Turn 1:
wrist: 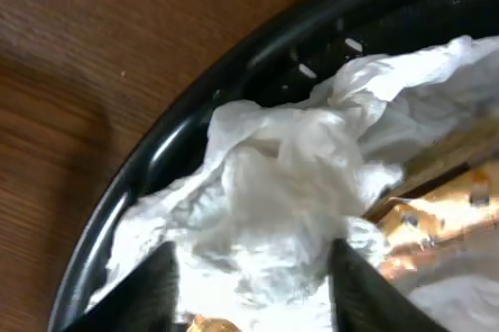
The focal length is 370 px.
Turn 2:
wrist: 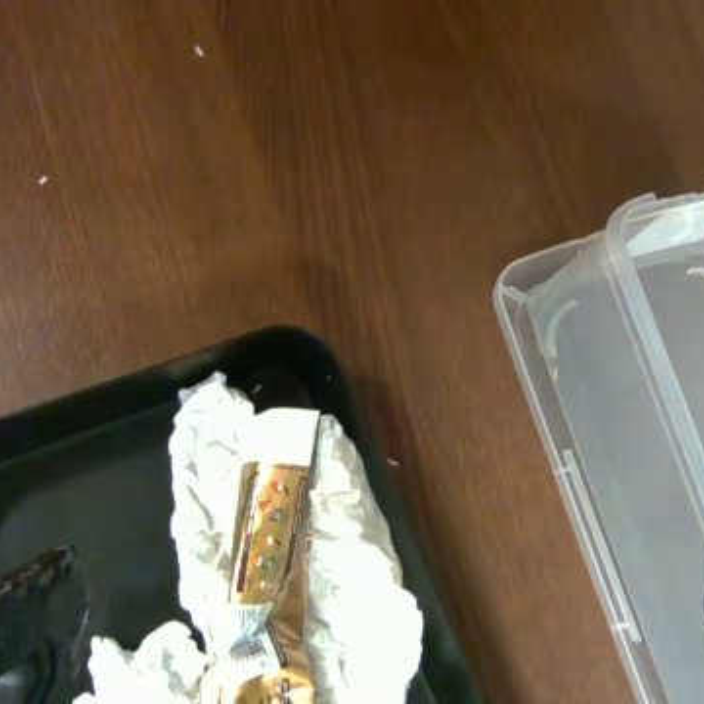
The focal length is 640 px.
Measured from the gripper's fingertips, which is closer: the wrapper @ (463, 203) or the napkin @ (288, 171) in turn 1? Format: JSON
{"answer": "napkin"}

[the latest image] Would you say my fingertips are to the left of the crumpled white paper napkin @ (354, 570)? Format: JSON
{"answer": false}

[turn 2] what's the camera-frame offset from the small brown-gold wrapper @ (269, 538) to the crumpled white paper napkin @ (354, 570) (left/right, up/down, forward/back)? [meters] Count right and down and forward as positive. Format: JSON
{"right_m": 0.033, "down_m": 0.019, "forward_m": 0.018}

